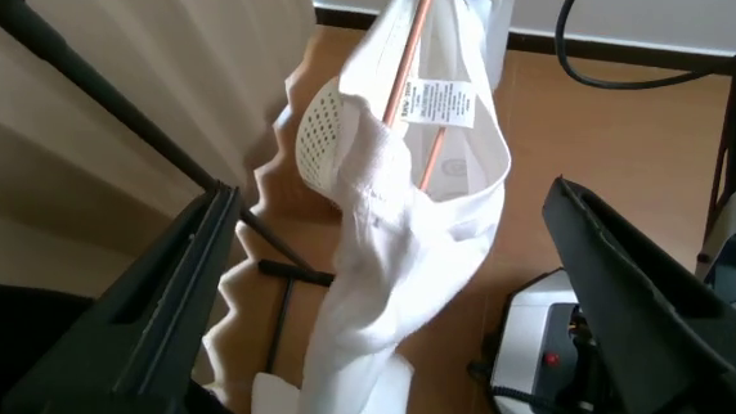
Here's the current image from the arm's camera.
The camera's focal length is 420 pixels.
quick q: the spot at pixel column 413, row 350 under 3 m from the cam?
yes
How far back from the lens is the spot at pixel column 712, row 147? Roughly is fine. Tell me briefly.
1.4 m or so.
The spot at pixel column 615, row 183 — depth? Roughly is fine. Tell me briefly.
Depth: 1.4 m.
